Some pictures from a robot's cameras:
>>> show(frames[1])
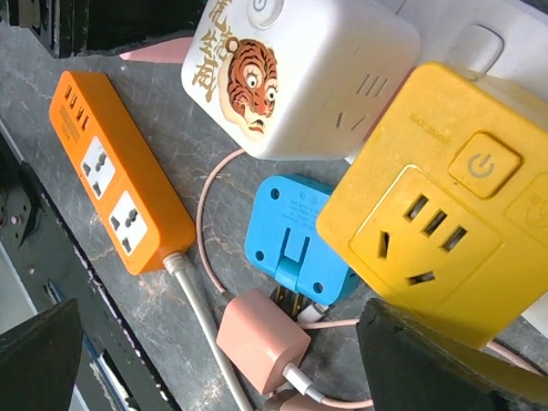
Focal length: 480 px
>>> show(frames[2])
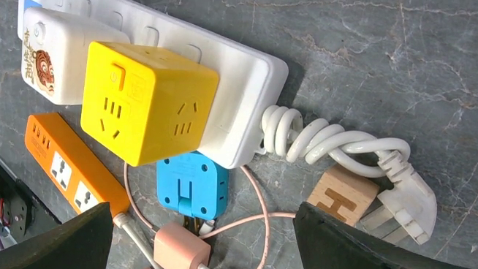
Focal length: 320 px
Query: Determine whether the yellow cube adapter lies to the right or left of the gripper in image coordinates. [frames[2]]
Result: left
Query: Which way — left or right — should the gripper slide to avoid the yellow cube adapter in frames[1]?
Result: left
